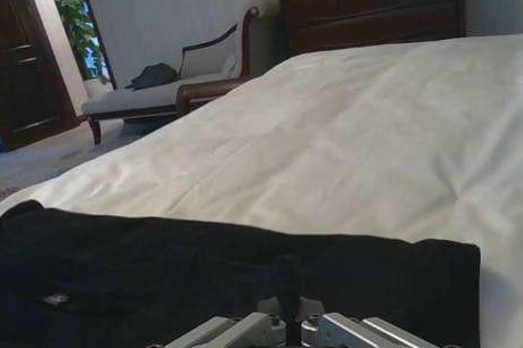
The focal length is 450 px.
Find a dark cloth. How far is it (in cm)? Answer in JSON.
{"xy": [158, 74], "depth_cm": 386.5}
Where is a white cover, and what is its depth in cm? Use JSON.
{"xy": [492, 142], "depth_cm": 54.9}
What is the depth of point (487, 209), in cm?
43.2
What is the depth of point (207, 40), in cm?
384.7
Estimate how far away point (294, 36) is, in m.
3.07
